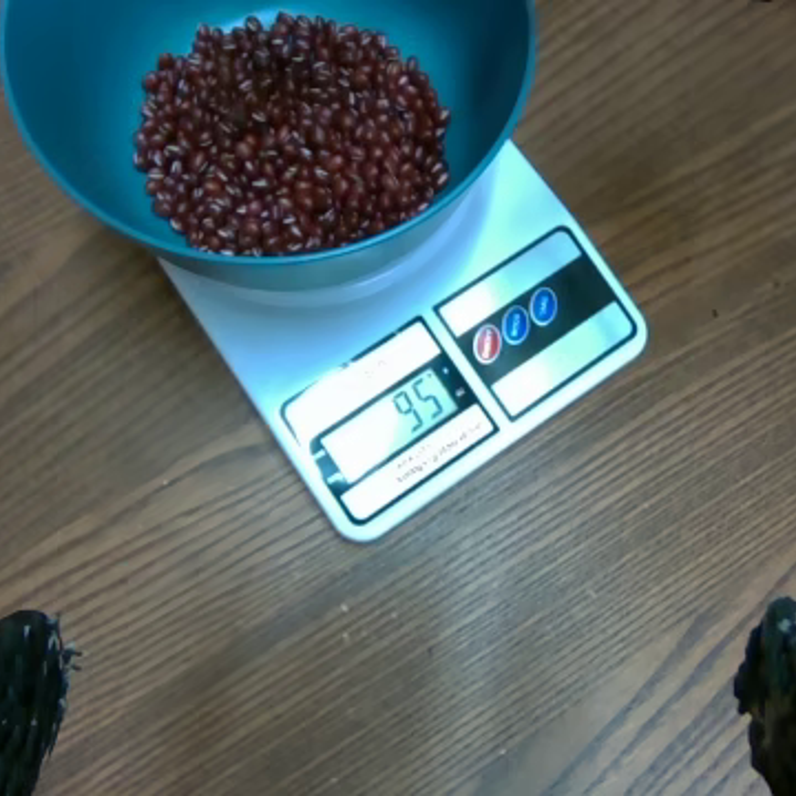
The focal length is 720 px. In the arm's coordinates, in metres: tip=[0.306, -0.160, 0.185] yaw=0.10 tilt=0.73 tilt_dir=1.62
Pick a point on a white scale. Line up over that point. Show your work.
White scale: pixel (403, 368)
Spot straight below the gripper: (391, 618)
Error right in the picture ≈ 0.004 m
Error up in the picture ≈ 0.095 m
Picture right, in the arm's axes = (cos(yaw), sin(yaw)) = (cos(0.10), sin(0.10)) = (0.995, 0.100)
Picture up, in the arm's axes = (-sin(yaw), cos(yaw)) = (-0.100, 0.995)
Move = error right × picture right + error up × picture up = 0.004 × (0.995, 0.100) + 0.095 × (-0.100, 0.995) = (-0.006, 0.095) m
Goal = tip + move = (0.306, -0.160) + (-0.006, 0.095) = (0.300, -0.065) m
Length of the move = √((-0.006)² + 0.095²) = 0.095 m
Lined up before the move (within 0.02 m)? 0.095 ≥ 0.02, so no
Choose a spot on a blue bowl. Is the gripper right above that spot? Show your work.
Blue bowl: pixel (80, 45)
Spot straight below the gripper: (391, 618)
Error right in the picture ≈ -0.111 m
Error up in the picture ≈ 0.191 m
Picture right, in the arm's axes = (cos(yaw), sin(yaw)) = (cos(0.10), sin(0.10)) = (0.995, 0.100)
Picture up, in the arm's axes = (-sin(yaw), cos(yaw)) = (-0.100, 0.995)
Move = error right × picture right + error up × picture up = -0.111 × (0.995, 0.100) + 0.191 × (-0.100, 0.995) = (-0.130, 0.179) m
Goal = tip + move = (0.306, -0.160) + (-0.130, 0.179) = (0.176, 0.019) m
Length of the move = √((-0.130)² + 0.179²) = 0.221 m
Lined up (within 0.02 m)? 0.221 ≥ 0.02, so no
